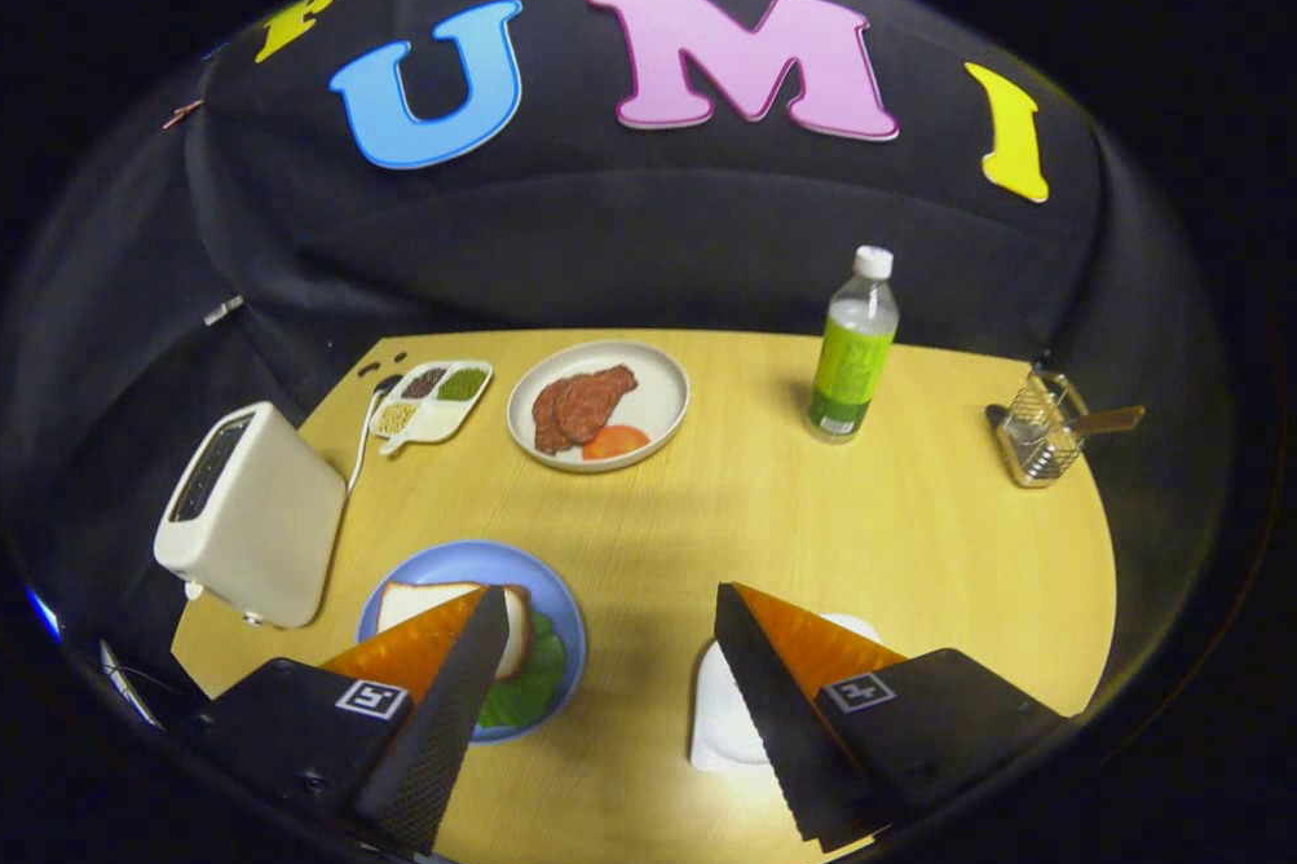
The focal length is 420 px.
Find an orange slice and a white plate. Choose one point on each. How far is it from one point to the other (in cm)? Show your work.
Orange slice: pixel (614, 441), depth ≈ 42.5 cm
White plate: pixel (654, 402), depth ≈ 46.7 cm
Offset in the image plane ≈ 6.5 cm
Depth offset = 46.7 − 42.5 = 4.2 cm
Distance = √(offset in the image plane² + depth offset²) = √(6.5² + 4.2²) = 7.7 cm
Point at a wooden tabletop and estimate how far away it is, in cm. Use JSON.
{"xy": [759, 519], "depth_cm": 34.5}
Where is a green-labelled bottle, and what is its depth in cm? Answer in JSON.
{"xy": [854, 345], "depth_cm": 30.8}
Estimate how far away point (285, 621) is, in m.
0.266
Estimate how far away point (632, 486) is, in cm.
39.5
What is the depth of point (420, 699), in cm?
7.1
